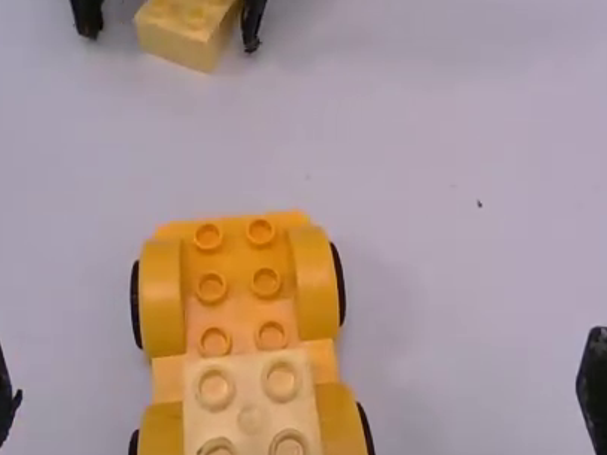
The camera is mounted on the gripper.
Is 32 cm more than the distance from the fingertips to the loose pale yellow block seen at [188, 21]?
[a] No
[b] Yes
b

